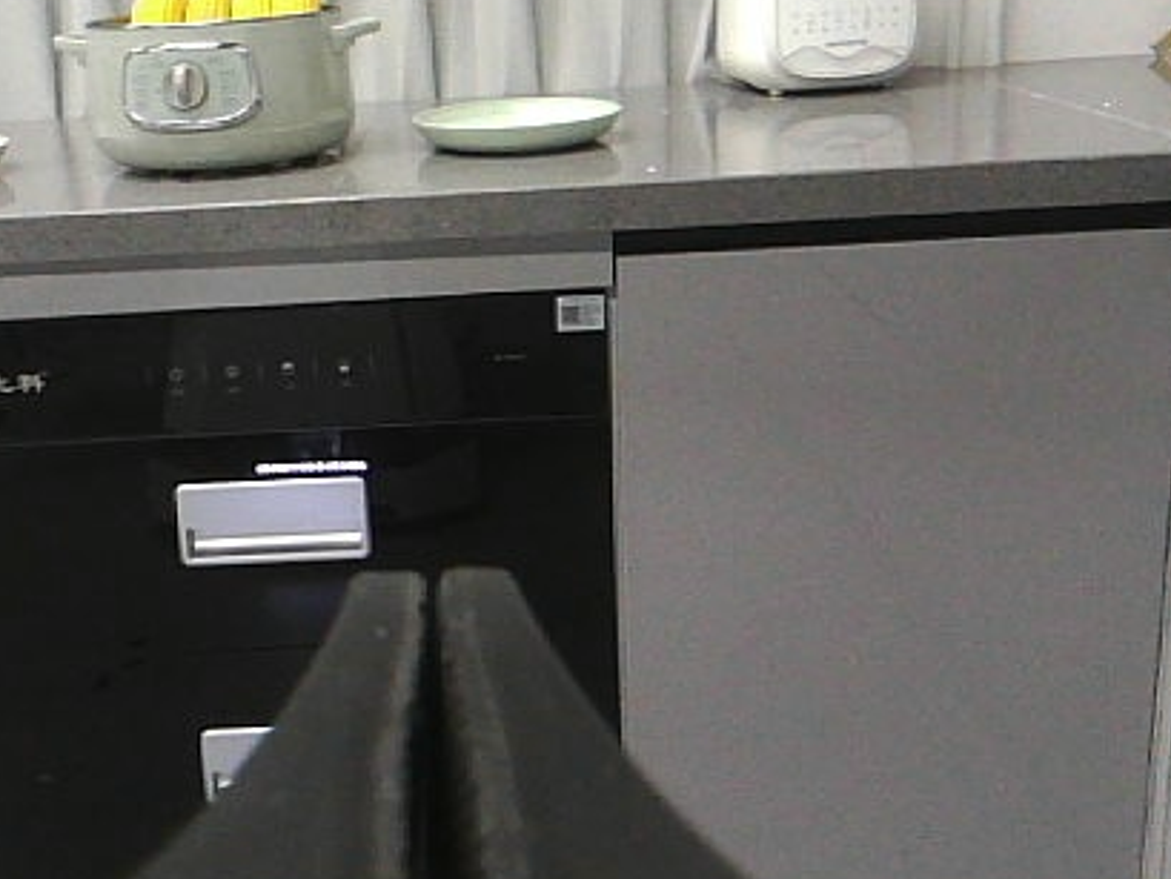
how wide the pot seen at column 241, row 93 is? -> 4.8 inches.
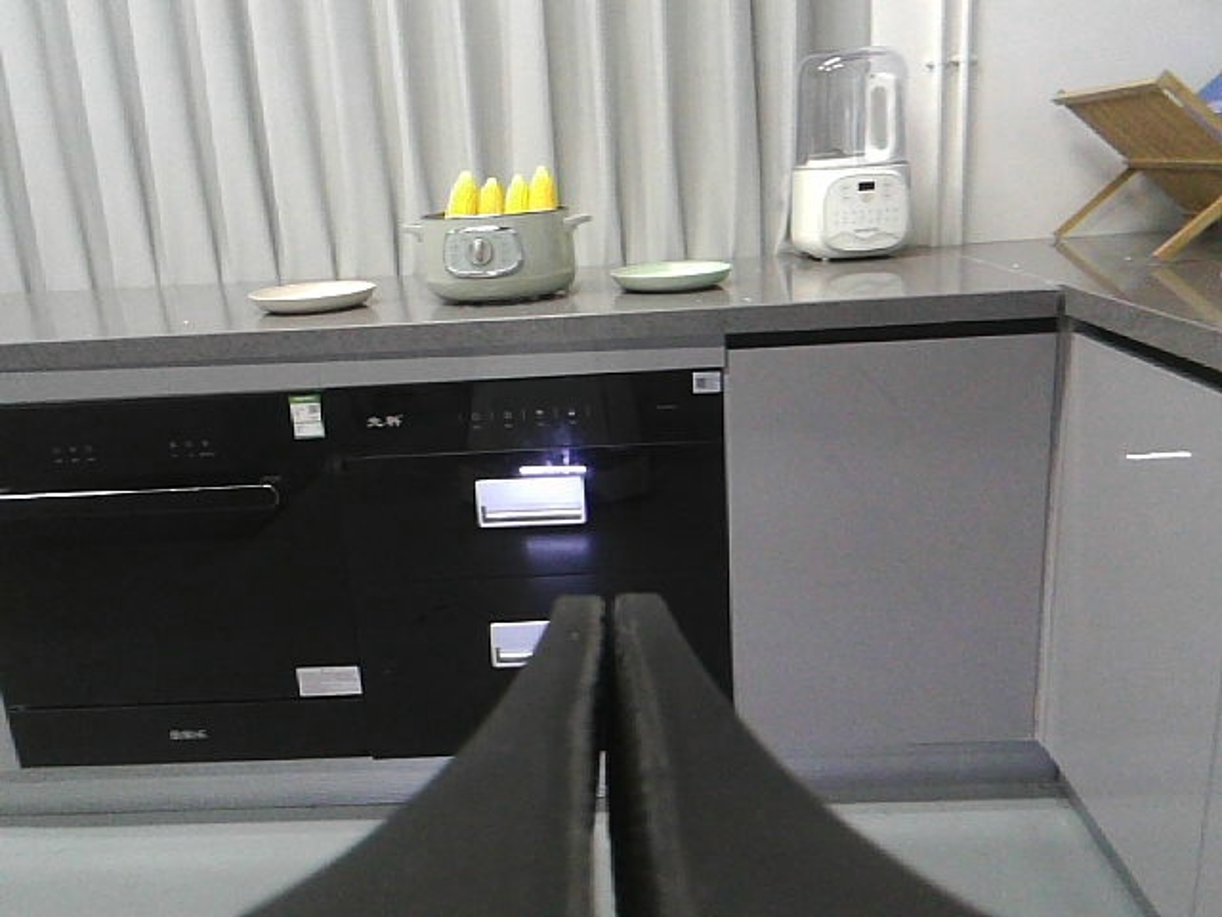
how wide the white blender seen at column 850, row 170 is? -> 8.2 inches.
